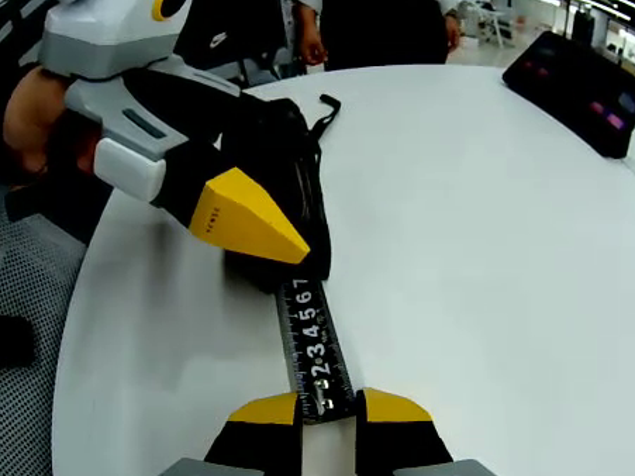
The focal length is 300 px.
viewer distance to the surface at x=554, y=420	9.6cm
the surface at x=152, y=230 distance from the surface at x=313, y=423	21.1cm
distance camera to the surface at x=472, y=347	13.5cm
